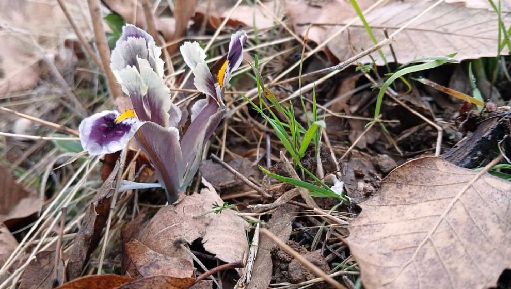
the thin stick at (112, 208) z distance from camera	23.7 cm
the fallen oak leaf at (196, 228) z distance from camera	22.7 cm
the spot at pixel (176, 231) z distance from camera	22.6 cm
